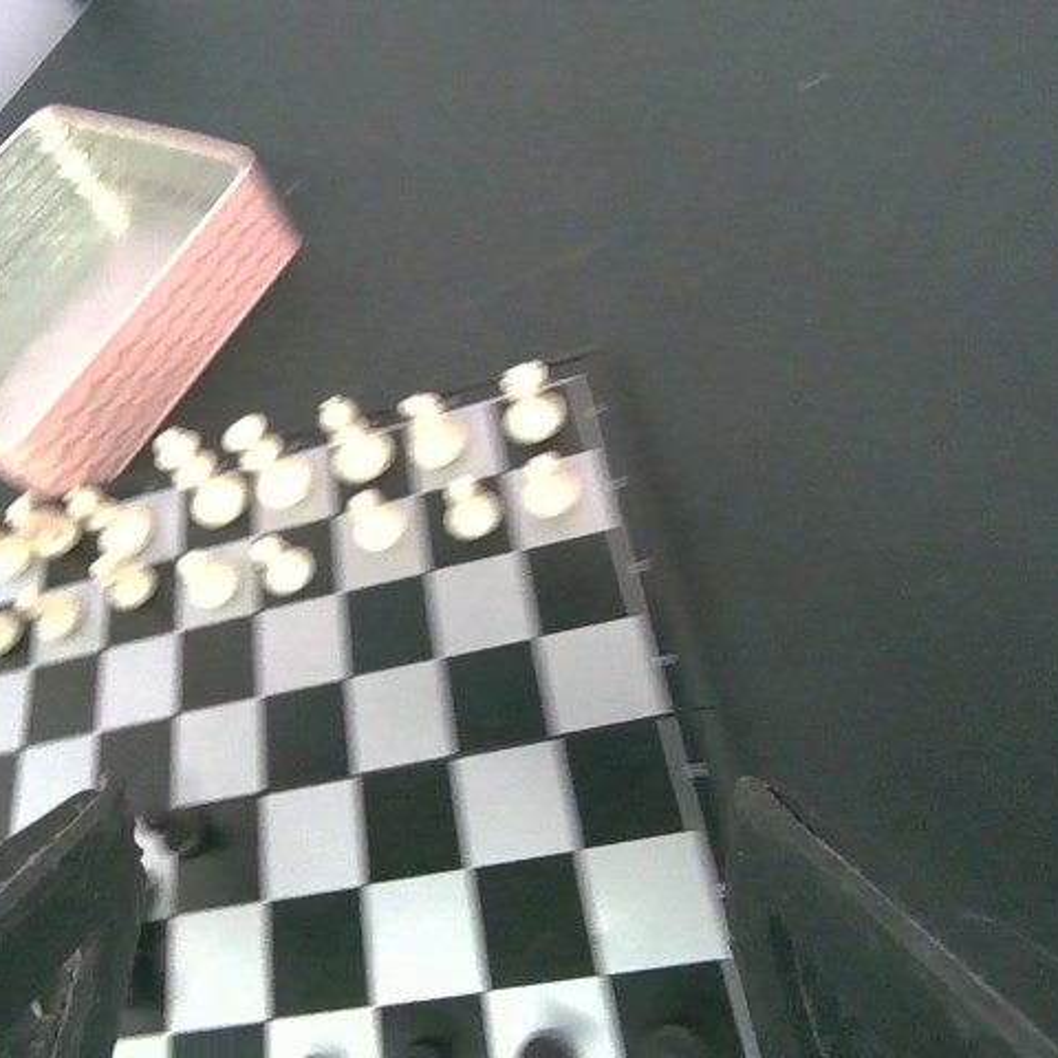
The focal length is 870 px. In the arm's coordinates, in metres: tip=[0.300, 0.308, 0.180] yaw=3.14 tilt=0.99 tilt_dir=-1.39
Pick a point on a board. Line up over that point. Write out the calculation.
Board: pixel (428, 748)
Spot straight below the gripper: (594, 940)
Offset right in the image ≈ -0.045 m
Offset up in the image ≈ 0.054 m
Image right, in the arm's axes = (cos(yaw), sin(yaw)) = (cos(3.14), sin(3.14)) = (-1.000, 0.002)
Image up, in the arm's axes = (-sin(yaw), cos(yaw)) = (-0.002, -1.000)
Move = offset right · image right + offset up · image up = -0.045 · (-1.000, 0.002) + 0.054 · (-0.002, -1.000) = (0.045, -0.054) m
Goal = tip + move = (0.300, 0.308) + (0.045, -0.054) = (0.345, 0.254) m
Length of the move = √(0.045² + (-0.054)²) = 0.070 m
Lined up already (within 0.02 m)? 0.070 ≥ 0.02, so no
